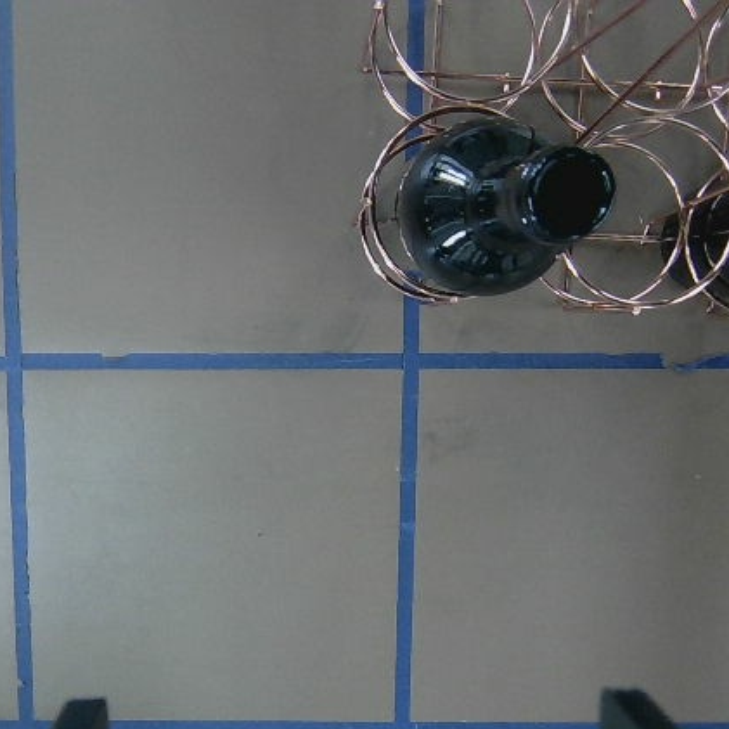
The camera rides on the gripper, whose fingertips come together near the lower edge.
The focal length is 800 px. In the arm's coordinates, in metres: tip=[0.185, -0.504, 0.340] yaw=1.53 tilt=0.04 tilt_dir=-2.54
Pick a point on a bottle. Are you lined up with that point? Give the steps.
Bottle: at (496, 199)
Where the gripper would land: (322, 474)
Gap right in the image: about 0.059 m
Gap up in the image: about 0.127 m
Image right, in the arm's axes = (cos(yaw), sin(yaw)) = (cos(1.53), sin(1.53)) = (0.041, 0.999)
Image up, in the arm's axes = (-sin(yaw), cos(yaw)) = (-0.999, 0.041)
Move = gap right * image right + gap up * image up = 0.059 * (0.041, 0.999) + 0.127 * (-0.999, 0.041) = (-0.124, 0.064) m
Goal = tip + move = (0.185, -0.504) + (-0.124, 0.064) = (0.061, -0.440) m
Length of the move = sqrt((-0.124)^2 + 0.064^2) = 0.140 m
Lined up (within 0.02 m)? 0.140 >= 0.02, so no
